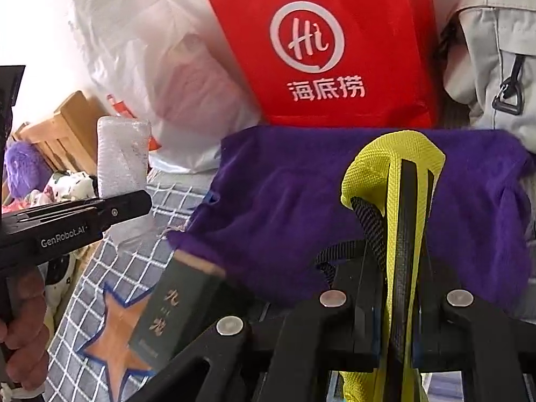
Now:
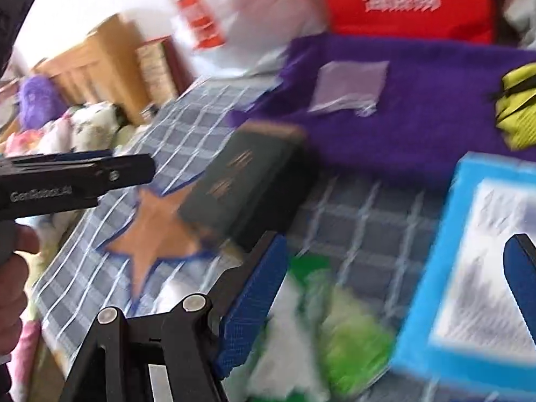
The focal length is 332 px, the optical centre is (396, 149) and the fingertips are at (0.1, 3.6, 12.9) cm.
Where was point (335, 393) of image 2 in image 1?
out of view
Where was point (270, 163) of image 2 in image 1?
[195, 303]
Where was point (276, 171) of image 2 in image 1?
[204, 309]
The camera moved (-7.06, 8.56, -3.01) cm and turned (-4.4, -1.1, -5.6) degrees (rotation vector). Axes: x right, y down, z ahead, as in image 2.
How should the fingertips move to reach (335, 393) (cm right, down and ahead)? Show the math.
In image 1: out of view, so can't triangulate
Depth ~ 16.8 cm
Right of the camera ~ -3.9 cm
Down from the camera ~ 15.7 cm
Offset = (right, down, depth) - fingertips = (-3.9, 15.7, 16.8) - (0.1, 3.6, 12.9) = (-4.0, 12.1, 3.9) cm
Between the fingers? no
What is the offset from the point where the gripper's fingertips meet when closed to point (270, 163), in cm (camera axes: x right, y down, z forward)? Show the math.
In image 1: (195, 303)
Lens distortion: too large to triangulate
Depth ~ 26.0 cm
Right of the camera ~ -10.4 cm
Down from the camera ~ 1.2 cm
Offset = (right, down, depth) - fingertips = (-10.4, 1.2, 26.0) - (0.1, 3.6, 12.9) = (-10.5, -2.4, 13.1) cm
Between the fingers? no
